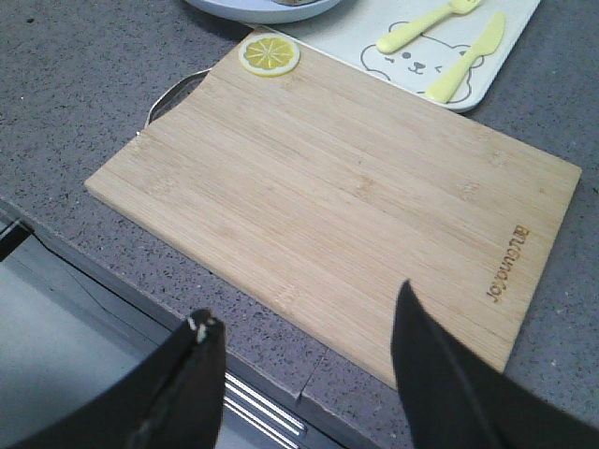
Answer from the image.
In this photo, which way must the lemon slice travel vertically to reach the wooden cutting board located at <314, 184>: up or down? down
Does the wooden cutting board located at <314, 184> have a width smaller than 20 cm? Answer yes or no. no
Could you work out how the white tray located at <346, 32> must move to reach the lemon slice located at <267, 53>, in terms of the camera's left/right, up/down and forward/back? left by 8.2 cm; down by 4.0 cm; back by 4.9 cm
